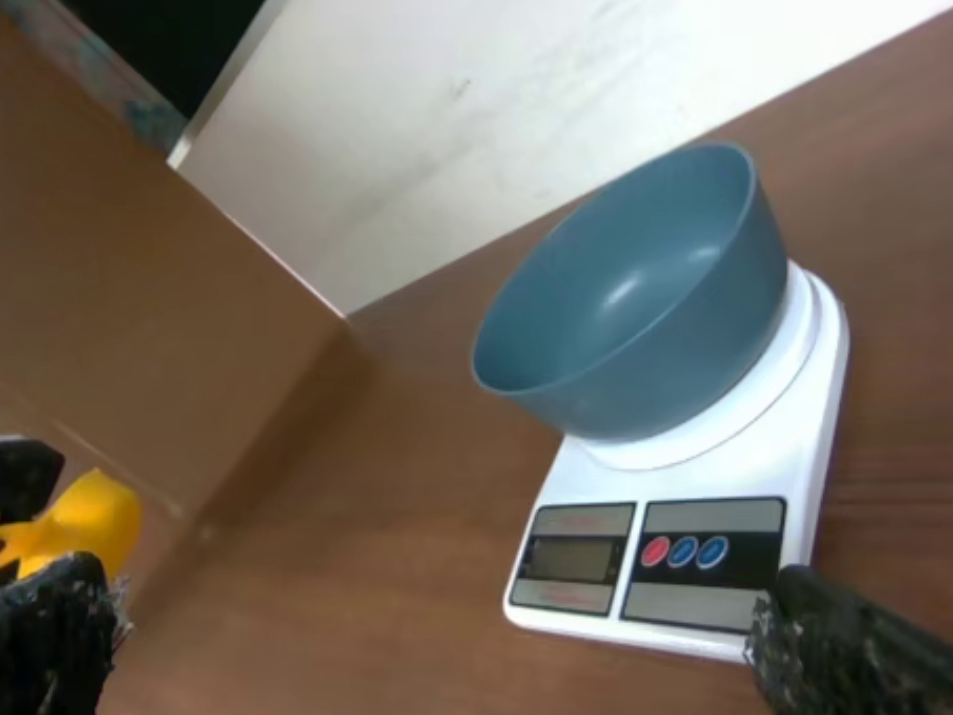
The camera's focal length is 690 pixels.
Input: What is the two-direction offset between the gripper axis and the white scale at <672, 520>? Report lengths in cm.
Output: The in-plane displacement from the gripper axis to the white scale at <672, 520> amounts to 10.0cm to the right and 12.6cm down.
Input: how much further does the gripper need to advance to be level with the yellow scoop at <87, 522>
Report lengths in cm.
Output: Something like 18.3cm.
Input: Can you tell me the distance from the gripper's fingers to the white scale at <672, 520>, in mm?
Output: About 236mm from the white scale at <672, 520>.
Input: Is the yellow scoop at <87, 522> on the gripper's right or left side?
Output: Looks like left.
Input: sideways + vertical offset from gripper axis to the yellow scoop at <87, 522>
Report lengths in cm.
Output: Move the gripper 16.9cm to the left and 13.8cm down.
